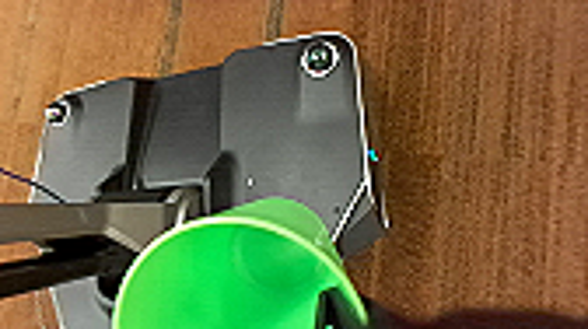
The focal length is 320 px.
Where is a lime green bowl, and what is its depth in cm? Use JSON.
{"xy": [236, 271], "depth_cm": 17.7}
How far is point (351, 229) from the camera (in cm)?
43.4
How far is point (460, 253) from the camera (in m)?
0.644
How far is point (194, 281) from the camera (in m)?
0.159
